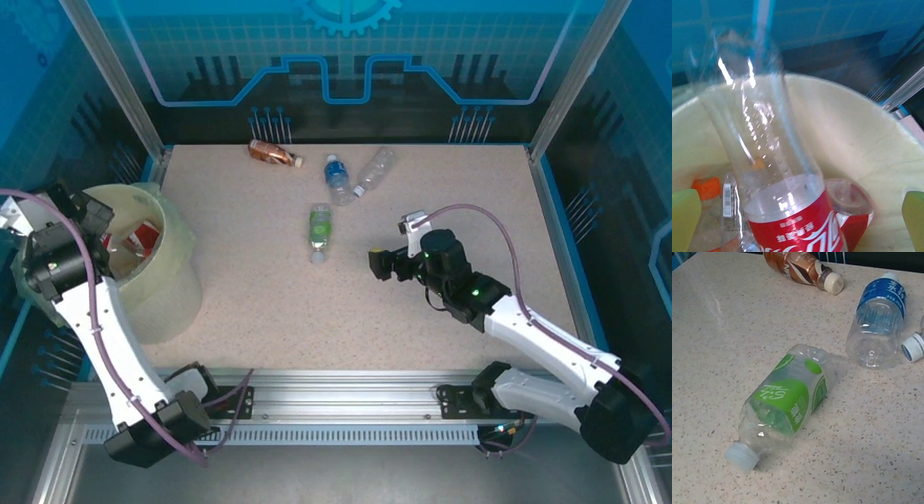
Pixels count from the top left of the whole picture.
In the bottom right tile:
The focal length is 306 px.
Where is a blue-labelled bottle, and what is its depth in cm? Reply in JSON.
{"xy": [878, 312], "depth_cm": 37.8}
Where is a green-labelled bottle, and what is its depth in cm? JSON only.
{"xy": [784, 400], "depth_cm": 31.6}
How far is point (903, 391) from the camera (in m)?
0.373
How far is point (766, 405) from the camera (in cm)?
31.3
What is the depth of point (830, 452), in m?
0.338
